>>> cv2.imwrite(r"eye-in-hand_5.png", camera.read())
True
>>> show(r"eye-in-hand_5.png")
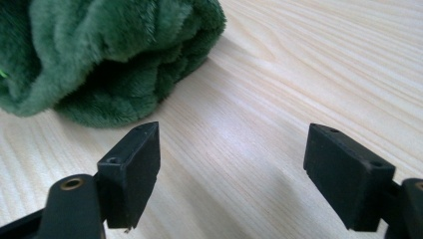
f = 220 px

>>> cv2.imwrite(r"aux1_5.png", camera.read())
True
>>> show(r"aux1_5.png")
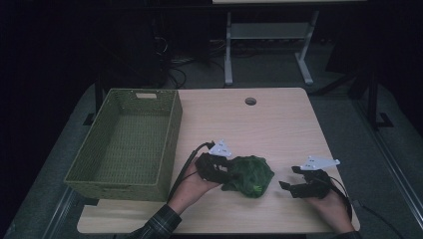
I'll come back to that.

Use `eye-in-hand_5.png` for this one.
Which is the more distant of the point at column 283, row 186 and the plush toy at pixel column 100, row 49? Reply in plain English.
Comparing how far the point at column 283, row 186 and the plush toy at pixel column 100, row 49 are from the camera, the farther is the point at column 283, row 186.
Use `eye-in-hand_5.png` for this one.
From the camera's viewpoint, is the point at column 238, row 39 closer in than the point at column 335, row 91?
no
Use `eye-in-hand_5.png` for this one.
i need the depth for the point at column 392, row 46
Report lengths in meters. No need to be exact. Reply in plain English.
The point at column 392, row 46 appears at a camera distance of 0.17 m.
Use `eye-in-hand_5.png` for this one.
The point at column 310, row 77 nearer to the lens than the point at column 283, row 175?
no
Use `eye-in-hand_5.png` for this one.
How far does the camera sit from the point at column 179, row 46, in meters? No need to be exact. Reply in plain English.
The distance from the camera to the point at column 179, row 46 is 0.13 m.
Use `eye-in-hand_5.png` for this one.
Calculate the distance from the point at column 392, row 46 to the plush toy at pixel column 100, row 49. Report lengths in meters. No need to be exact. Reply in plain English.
A straight line from the point at column 392, row 46 to the plush toy at pixel column 100, row 49 would be 0.20 m long.
